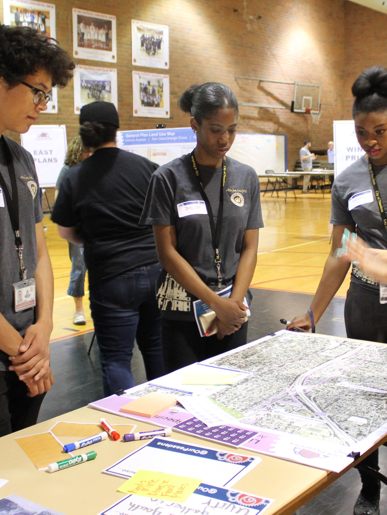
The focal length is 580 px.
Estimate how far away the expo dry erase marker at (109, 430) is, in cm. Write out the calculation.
Opposite edges: (99, 419), (118, 439)
Real span across the line of sight ≈ 6.2 cm
Span in pixels = √((118 − 99)² + (439 − 419)²) = 28 px
Depth = focal length × real span / span in pixels = 580 × 6.2 / 28 = 128.4 cm
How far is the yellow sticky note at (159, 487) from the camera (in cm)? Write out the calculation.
Opposite edges: (117, 490), (201, 480)
Real span across the line of sight ≈ 15.5 cm
Span in pixels = √((201 − 117)² + (490 − 480)²) = 85 px
Depth = focal length × real span / span in pixels = 580 × 15.5 / 85 = 105.8 cm
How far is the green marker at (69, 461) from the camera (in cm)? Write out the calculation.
Opposite edges: (47, 469), (96, 454)
Real span across the line of sight ≈ 10.4 cm
Span in pixels = √((96 − 47)² + (469 − 454)²) = 51 px
Depth = focal length × real span / span in pixels = 580 × 10.4 / 51 = 118.3 cm
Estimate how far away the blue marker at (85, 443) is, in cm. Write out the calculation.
Opposite edges: (63, 450), (107, 434)
Real span across the line of sight ≈ 10.2 cm
Span in pixels = √((107 − 63)² + (450 − 434)²) = 47 px
Depth = focal length × real span / span in pixels = 580 × 10.2 / 47 = 125.9 cm
